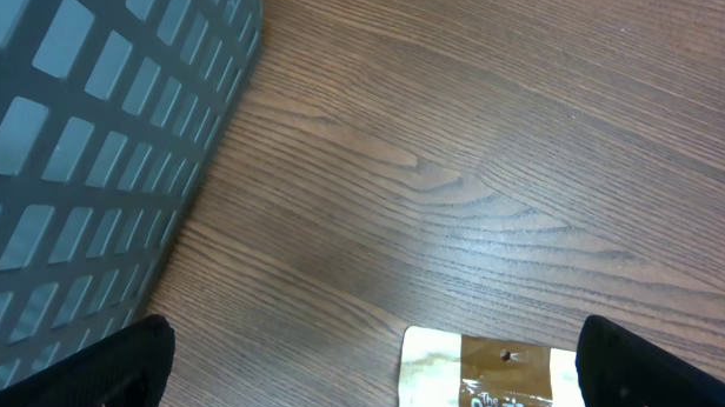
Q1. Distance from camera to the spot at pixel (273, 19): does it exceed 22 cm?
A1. yes

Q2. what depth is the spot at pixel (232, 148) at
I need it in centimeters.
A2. That's 31.8 cm.

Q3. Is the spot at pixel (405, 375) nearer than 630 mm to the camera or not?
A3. yes

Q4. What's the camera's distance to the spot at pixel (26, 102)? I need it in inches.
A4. Around 5.6 in.

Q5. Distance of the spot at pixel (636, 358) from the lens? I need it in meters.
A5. The camera is 0.072 m from the spot at pixel (636, 358).

